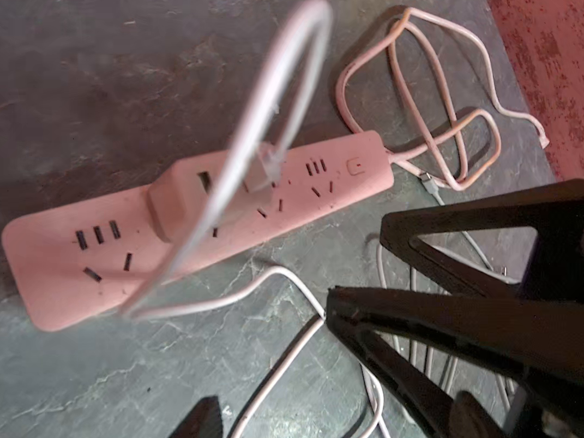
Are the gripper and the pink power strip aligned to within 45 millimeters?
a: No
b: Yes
a
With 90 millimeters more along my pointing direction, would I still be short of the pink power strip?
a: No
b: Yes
a
